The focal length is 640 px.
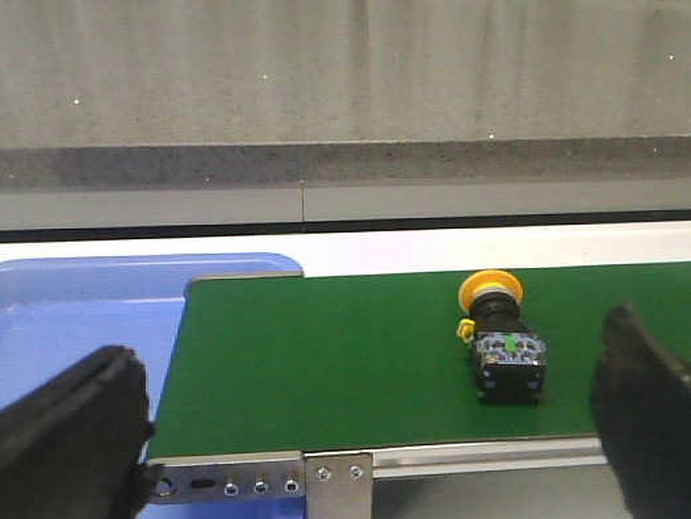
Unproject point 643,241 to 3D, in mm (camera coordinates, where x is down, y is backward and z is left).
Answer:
(-17, -593, -277)

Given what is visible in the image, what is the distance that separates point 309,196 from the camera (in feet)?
1.979

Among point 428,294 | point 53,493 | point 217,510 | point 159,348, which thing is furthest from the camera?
point 159,348

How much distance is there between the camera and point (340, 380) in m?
0.363

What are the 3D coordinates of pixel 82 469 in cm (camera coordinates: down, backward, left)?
(2.6, -8.4, 3.3)

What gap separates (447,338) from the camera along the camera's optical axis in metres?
0.390

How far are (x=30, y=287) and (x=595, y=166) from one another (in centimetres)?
49.4

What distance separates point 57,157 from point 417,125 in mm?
319

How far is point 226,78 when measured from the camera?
28.24 inches

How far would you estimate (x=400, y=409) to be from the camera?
13.53 inches

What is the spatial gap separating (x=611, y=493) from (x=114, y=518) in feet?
1.169

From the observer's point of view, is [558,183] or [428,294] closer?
[428,294]

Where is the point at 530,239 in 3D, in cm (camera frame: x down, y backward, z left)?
(-1.9, -60.1, -17.4)

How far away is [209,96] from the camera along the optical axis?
0.669 meters

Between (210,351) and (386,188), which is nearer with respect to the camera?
(210,351)

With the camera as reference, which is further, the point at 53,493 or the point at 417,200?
the point at 417,200

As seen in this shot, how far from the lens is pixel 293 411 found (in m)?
0.343

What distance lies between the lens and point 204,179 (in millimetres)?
588

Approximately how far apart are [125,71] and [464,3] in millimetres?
543

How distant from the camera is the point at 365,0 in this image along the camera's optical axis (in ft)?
3.392

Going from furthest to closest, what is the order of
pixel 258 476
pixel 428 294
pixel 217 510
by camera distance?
pixel 428 294 → pixel 217 510 → pixel 258 476

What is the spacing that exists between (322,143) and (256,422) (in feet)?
0.984

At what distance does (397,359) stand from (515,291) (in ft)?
0.270
